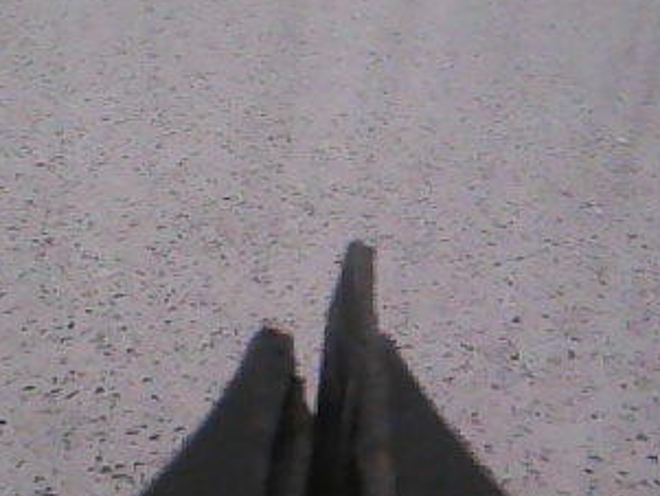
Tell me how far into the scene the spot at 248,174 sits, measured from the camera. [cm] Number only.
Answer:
38.3
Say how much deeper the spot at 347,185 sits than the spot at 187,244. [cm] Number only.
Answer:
5.0
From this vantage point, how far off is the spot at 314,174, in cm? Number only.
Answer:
38.8
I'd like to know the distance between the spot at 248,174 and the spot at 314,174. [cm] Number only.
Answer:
2.4
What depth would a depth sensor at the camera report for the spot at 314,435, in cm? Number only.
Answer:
11.7
